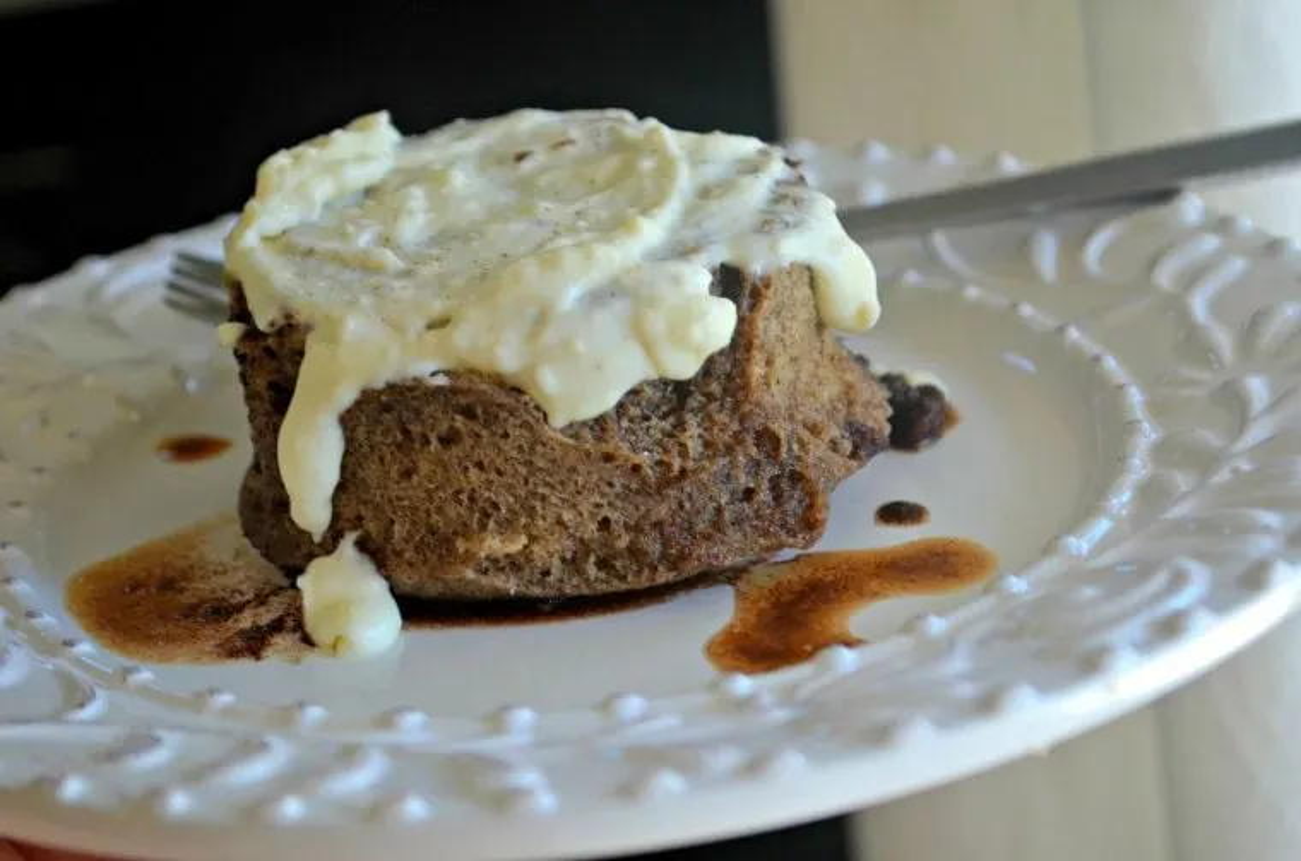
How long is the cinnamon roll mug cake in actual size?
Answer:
I make the cinnamon roll mug cake about 9 cm.
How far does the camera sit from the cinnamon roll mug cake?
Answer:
The cinnamon roll mug cake sits about 30 cm away.
